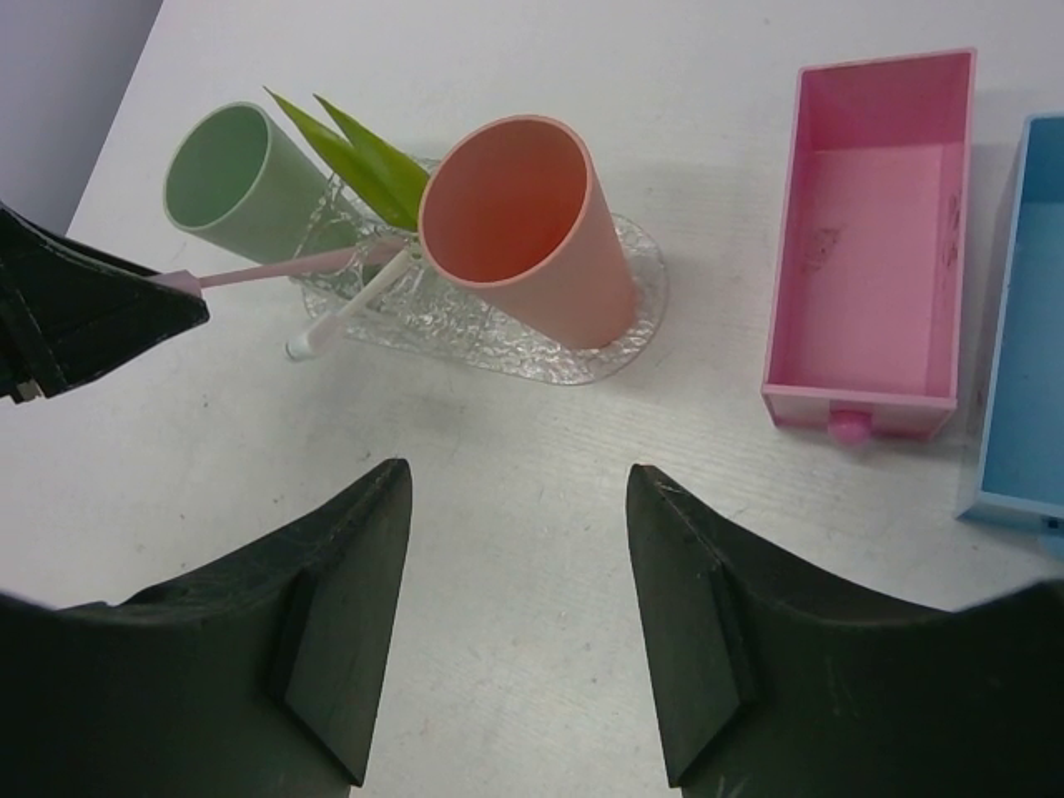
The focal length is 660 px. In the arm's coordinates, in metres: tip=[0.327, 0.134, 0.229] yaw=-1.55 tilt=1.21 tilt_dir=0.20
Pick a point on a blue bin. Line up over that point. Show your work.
Blue bin: at (1021, 333)
Spot straight below the gripper: (694, 549)
Gap right in the image ≈ 0.163 m
Gap up in the image ≈ 0.097 m
Image right, in the arm's axes = (cos(yaw), sin(yaw)) = (cos(-1.55), sin(-1.55)) = (0.021, -1.000)
Image up, in the arm's axes = (-sin(yaw), cos(yaw)) = (1.000, 0.021)
Move = gap right × image right + gap up × image up = 0.163 × (0.021, -1.000) + 0.097 × (1.000, 0.021) = (0.100, -0.161) m
New position = tip + move = (0.327, 0.134) + (0.100, -0.161) = (0.427, -0.027) m
Length of the move = √(0.100² + (-0.161)²) = 0.190 m
Lined up to begin with (within 0.02 m)? 0.190 ≥ 0.02, so no
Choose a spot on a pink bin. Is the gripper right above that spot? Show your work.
Pink bin: at (875, 248)
Spot straight below the gripper: (694, 549)
Gap right in the image ≈ 0.108 m
Gap up in the image ≈ 0.154 m
Image right, in the arm's axes = (cos(yaw), sin(yaw)) = (cos(-1.55), sin(-1.55)) = (0.021, -1.000)
Image up, in the arm's axes = (-sin(yaw), cos(yaw)) = (1.000, 0.021)
Move = gap right × image right + gap up × image up = 0.108 × (0.021, -1.000) + 0.154 × (1.000, 0.021) = (0.156, -0.105) m
New position = tip + move = (0.327, 0.134) + (0.156, -0.105) = (0.483, 0.029) m
Length of the move = √(0.156² + (-0.105)²) = 0.188 m
Lined up (within 0.02 m)? 0.188 ≥ 0.02, so no
